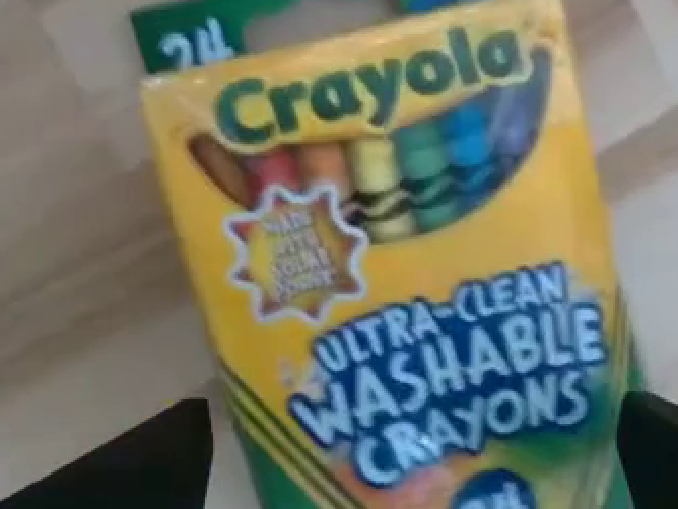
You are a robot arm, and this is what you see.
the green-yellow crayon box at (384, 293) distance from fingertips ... 0.9 inches
